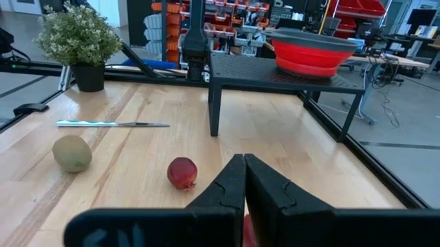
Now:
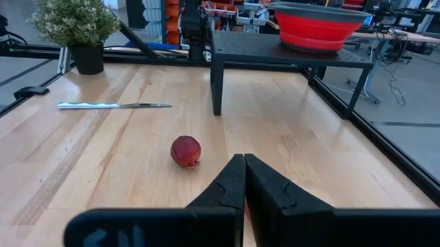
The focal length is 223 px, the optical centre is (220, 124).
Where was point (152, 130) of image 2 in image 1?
[150, 150]
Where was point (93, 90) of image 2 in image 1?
[93, 108]
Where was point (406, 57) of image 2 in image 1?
[398, 80]
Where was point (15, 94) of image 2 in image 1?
[14, 110]
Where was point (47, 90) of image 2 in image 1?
[47, 107]
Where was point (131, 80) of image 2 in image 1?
[130, 99]
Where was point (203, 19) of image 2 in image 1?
[204, 43]
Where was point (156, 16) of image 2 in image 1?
[157, 35]
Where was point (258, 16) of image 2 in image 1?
[255, 37]
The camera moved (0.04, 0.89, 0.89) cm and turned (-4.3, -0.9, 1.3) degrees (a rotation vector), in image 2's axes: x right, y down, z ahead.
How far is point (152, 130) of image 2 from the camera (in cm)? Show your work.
Match in image 1: (150, 150)
Lens distortion: small
With the camera's turn undone = (150, 150) rotated by (4.3, 0.9, -1.3) degrees = (155, 135)
Shift in y = 135 - 130 = 5 px, too small to triangulate
Depth by eye: about 41.9 cm
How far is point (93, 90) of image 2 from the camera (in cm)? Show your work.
Match in image 1: (93, 108)
Lens distortion: small
With the camera's turn undone = (93, 108) rotated by (4.3, 0.9, -1.3) degrees = (96, 94)
Shift in y = 94 - 90 = 4 px, too small to triangulate
Depth by eye: about 53.2 cm
